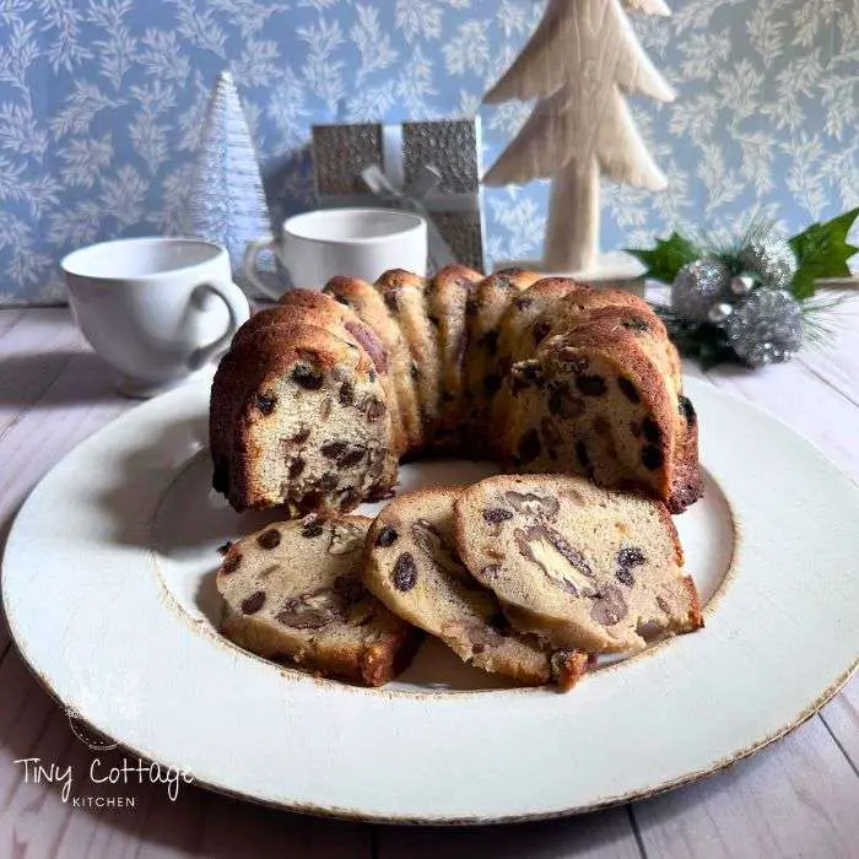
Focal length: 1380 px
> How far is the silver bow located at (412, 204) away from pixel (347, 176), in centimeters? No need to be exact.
5 cm.
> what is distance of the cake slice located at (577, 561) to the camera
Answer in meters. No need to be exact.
0.60 m.
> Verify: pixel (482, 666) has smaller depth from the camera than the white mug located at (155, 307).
Yes.
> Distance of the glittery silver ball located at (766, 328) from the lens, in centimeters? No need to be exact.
82 cm.
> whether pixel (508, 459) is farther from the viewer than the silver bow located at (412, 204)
No.
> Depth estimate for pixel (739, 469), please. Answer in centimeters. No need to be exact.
68 cm.
